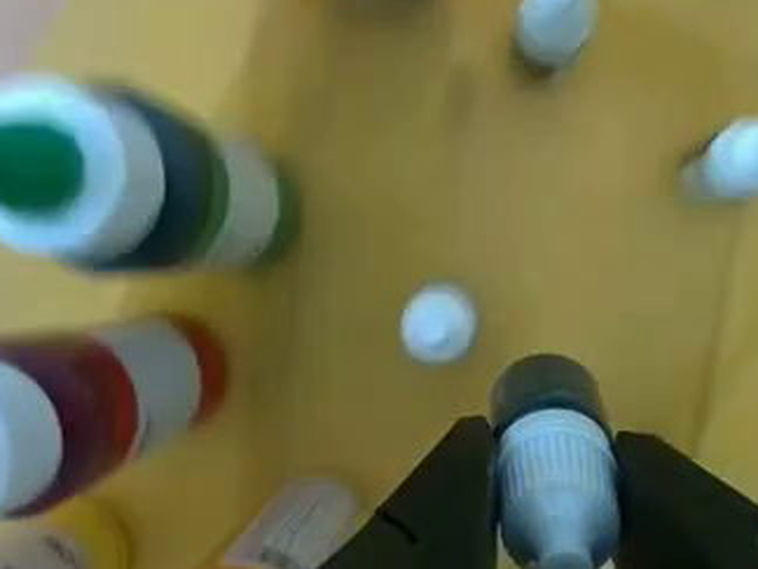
1. Which sideways nudge to the small vial near (745, 165) is the risky one with the white cap near (436, 326) nearby, right or left from the camera's view?
a: left
b: right
a
2. Tap the white cap near (436, 326) on its left side, camera view. Does the white cap near (436, 326) end up closer or farther, relative to the small vial near (745, 165)?
a: closer
b: farther
a
